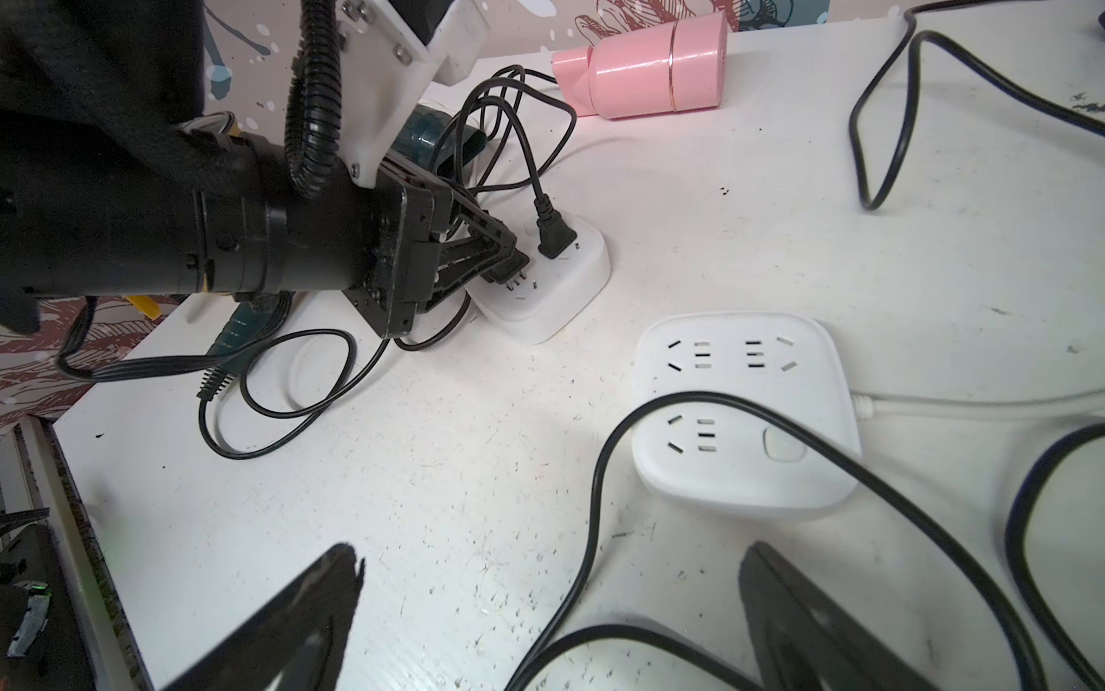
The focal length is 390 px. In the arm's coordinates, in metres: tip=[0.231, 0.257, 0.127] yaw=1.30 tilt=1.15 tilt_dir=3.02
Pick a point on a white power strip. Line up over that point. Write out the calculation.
White power strip: at (531, 306)
Going straight down, the gripper lands at: (628, 612)
Error right in the image ≈ -0.040 m
Error up in the image ≈ 0.160 m
Image right, in the arm's axes = (cos(yaw), sin(yaw)) = (cos(1.30), sin(1.30)) = (0.267, 0.964)
Image up, in the arm's axes = (-sin(yaw), cos(yaw)) = (-0.964, 0.267)
Move = error right × image right + error up × image up = -0.040 × (0.267, 0.964) + 0.160 × (-0.964, 0.267) = (-0.165, 0.004) m
Target = tip + move = (0.231, 0.257) + (-0.165, 0.004) = (0.066, 0.261) m
Length of the move = √((-0.165)² + 0.004²) = 0.165 m
Lined up before the move (within 0.02 m)? 0.165 ≥ 0.02, so no
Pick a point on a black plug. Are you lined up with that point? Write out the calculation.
Black plug: at (558, 236)
Going straight down, the gripper lands at: (628, 612)
Error right in the image ≈ -0.017 m
Error up in the image ≈ 0.206 m
Image right, in the arm's axes = (cos(yaw), sin(yaw)) = (cos(1.30), sin(1.30)) = (0.267, 0.964)
Image up, in the arm's axes = (-sin(yaw), cos(yaw)) = (-0.964, 0.267)
Move = error right × image right + error up × image up = -0.017 × (0.267, 0.964) + 0.206 × (-0.964, 0.267) = (-0.203, 0.039) m
Target = tip + move = (0.231, 0.257) + (-0.203, 0.039) = (0.028, 0.296) m
Length of the move = √((-0.203)² + 0.039²) = 0.207 m
Lined up (within 0.02 m)? 0.207 ≥ 0.02, so no
